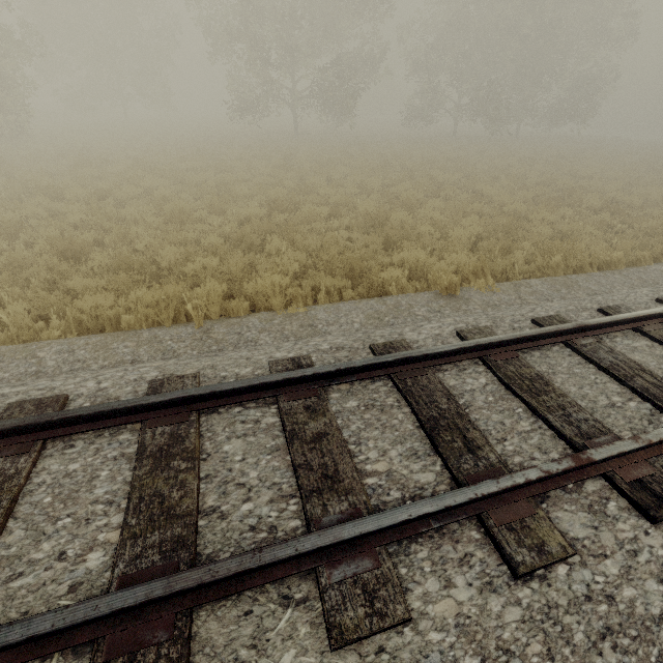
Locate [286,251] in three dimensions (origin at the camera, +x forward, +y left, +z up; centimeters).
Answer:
(757, 103, 183)

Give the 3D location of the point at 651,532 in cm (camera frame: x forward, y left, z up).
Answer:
(238, -229, -144)

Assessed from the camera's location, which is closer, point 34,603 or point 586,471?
point 34,603

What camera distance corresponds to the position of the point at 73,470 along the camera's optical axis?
2641mm

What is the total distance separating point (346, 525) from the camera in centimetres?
213

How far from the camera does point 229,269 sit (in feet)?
20.2

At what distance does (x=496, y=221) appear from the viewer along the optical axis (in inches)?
387

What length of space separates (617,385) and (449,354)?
1.84m

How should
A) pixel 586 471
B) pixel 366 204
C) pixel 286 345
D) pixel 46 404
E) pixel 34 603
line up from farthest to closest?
pixel 366 204, pixel 286 345, pixel 46 404, pixel 586 471, pixel 34 603

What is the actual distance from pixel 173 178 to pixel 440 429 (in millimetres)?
14119

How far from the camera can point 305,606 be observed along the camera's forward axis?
198cm

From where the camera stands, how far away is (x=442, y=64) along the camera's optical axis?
27.6m

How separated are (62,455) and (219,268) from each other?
171 inches

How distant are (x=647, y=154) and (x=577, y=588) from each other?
32.9 metres

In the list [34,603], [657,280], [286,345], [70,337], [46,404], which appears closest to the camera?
[34,603]

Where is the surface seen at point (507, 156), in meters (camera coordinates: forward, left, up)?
(20.44, -10.83, 10.76)

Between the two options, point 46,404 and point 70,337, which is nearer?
point 46,404

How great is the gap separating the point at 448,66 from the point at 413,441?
33.9m

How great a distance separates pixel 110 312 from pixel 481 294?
19.3ft

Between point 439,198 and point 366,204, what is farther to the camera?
point 439,198

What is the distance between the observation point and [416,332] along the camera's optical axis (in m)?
4.39

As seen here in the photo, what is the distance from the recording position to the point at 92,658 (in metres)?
1.73

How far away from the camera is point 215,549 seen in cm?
221
